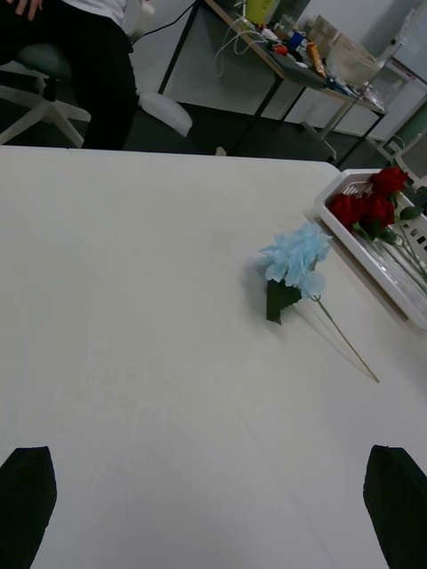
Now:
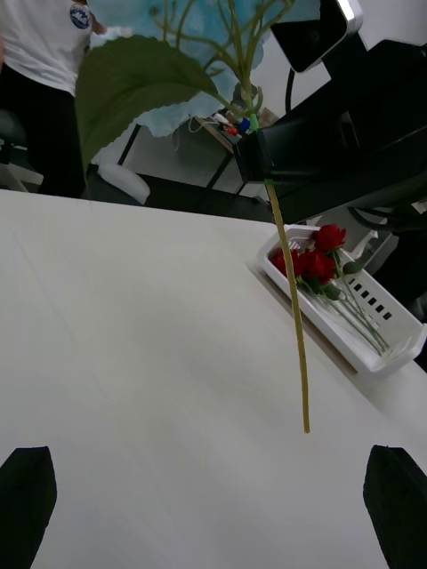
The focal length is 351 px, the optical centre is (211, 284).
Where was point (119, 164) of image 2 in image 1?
[160, 92]
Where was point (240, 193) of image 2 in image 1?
[285, 119]
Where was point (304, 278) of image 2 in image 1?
[362, 225]
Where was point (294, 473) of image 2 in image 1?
[349, 408]
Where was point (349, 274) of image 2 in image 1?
[406, 219]
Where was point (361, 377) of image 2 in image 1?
[411, 323]
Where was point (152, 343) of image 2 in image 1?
[224, 294]
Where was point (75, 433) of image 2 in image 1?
[173, 372]
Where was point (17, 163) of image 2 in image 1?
[63, 99]
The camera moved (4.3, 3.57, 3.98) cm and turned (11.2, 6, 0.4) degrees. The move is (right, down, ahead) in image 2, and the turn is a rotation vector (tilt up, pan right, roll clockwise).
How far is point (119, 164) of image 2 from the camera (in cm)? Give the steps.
Same point in image 1: (160, 92)
Lens distortion: small
Without the rotation = (160, 92) rotated by (-11.2, -6, -0.4) degrees = (126, 171)
Disparity in x = 126 - 119 = 7 px, too small to triangulate
Depth by eye ≈ 248.5 cm
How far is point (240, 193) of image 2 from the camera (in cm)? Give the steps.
Same point in image 1: (285, 119)
Lens distortion: small
Without the rotation = (285, 119) rotated by (-11.2, -6, -0.4) degrees = (243, 198)
Disparity in y = 198 - 193 = 5 px, too small to triangulate
Depth by eye ≈ 382.4 cm
